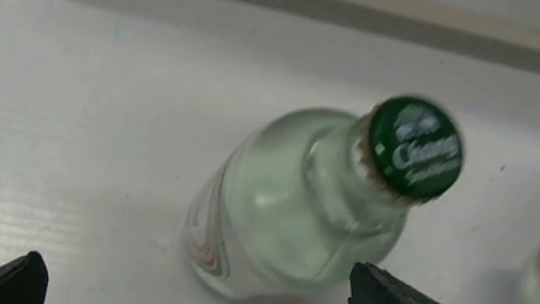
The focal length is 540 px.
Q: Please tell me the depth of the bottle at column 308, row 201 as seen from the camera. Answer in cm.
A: It's about 15.9 centimeters away.
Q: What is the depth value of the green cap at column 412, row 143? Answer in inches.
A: The camera is 5.1 inches from the green cap at column 412, row 143.
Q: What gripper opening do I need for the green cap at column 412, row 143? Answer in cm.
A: 2.6 centimeters or so.
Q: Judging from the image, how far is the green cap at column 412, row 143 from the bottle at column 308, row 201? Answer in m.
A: Straight line: 0.038 meters.
